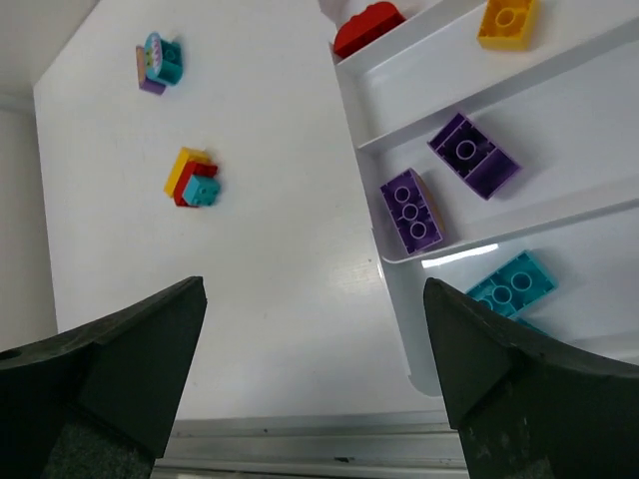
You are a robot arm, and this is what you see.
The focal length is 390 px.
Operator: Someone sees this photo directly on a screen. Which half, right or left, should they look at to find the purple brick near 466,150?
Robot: right
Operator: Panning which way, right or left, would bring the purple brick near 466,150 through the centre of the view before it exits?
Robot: right
